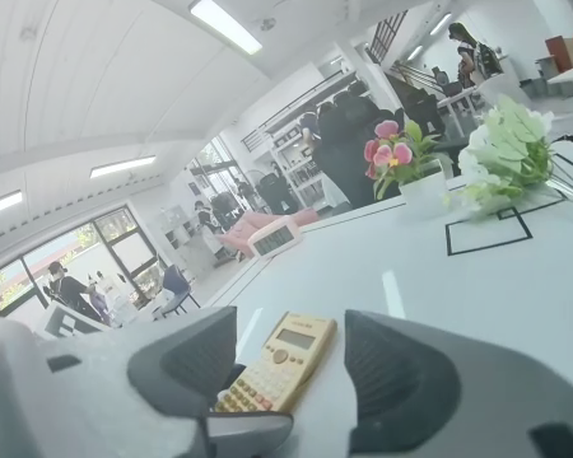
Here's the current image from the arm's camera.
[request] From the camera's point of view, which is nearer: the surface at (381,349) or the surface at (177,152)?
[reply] surface at (381,349)
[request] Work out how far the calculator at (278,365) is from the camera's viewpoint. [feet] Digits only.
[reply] 0.6
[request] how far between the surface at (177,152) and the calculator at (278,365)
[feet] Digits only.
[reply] 15.1
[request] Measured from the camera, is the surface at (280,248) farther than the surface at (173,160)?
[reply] No.
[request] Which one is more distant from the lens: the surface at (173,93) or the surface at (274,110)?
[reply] surface at (274,110)
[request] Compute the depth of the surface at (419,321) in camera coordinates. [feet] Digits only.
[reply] 0.5
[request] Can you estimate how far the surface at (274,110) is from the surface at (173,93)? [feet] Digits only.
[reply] 7.4
